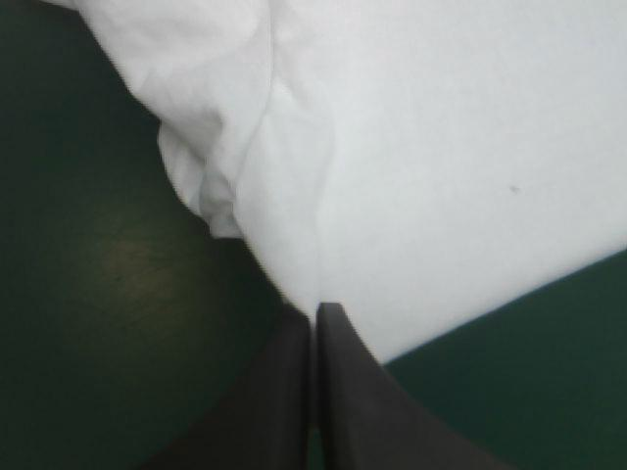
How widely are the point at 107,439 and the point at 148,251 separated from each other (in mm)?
83

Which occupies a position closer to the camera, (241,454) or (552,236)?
(241,454)

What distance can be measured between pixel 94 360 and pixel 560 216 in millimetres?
193

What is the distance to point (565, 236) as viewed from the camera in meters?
0.187

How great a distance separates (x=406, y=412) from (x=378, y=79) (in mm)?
136

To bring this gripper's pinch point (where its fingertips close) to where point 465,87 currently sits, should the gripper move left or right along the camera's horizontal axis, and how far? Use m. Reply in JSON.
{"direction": "right", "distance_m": 0.058}

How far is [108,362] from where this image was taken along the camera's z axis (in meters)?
0.200

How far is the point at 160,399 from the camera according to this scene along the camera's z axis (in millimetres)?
202

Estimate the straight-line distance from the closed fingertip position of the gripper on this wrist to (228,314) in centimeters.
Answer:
8.4

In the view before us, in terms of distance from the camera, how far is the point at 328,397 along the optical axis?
8.4 cm

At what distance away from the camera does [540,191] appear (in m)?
0.187

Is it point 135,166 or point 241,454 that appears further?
point 135,166

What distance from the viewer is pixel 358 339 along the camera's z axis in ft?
0.318

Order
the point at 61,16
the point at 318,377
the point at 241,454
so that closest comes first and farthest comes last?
the point at 241,454 < the point at 318,377 < the point at 61,16

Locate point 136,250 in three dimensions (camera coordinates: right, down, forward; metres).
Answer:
(-0.069, 0.016, 0.193)

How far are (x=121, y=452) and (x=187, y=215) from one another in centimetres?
10.5

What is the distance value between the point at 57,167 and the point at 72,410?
10.1 cm

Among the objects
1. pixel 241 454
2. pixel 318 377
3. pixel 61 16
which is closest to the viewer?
pixel 241 454

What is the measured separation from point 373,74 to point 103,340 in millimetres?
150

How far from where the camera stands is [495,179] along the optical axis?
0.186 metres

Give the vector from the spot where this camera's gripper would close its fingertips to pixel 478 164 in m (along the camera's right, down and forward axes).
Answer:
(0.063, -0.049, 0.066)

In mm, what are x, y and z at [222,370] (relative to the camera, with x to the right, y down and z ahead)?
(-36, 66, 200)

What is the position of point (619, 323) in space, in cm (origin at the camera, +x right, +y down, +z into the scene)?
(12.1, 4.4, 19.1)

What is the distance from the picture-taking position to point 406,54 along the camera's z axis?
7.22 inches

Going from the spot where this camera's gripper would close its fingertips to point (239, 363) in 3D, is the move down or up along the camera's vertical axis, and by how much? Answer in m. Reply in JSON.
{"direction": "down", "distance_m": 0.031}

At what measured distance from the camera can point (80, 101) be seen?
0.600ft
